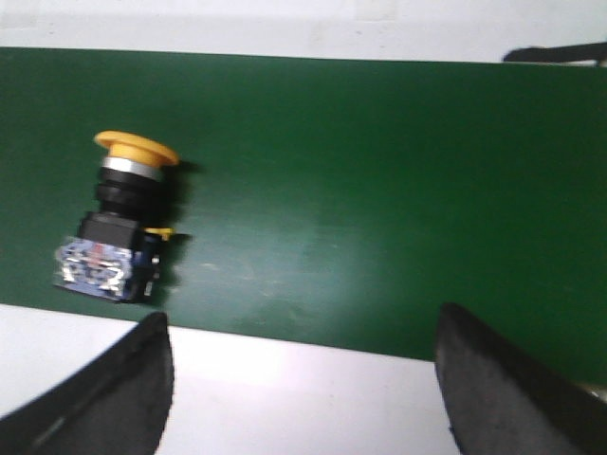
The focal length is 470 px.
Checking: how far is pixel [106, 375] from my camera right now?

about 83 millimeters

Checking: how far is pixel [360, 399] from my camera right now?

about 274 millimeters

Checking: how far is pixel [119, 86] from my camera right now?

about 265 millimeters

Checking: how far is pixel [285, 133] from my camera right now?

about 247 millimeters

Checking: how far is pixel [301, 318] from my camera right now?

about 224 millimeters

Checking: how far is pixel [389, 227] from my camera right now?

about 229 millimeters

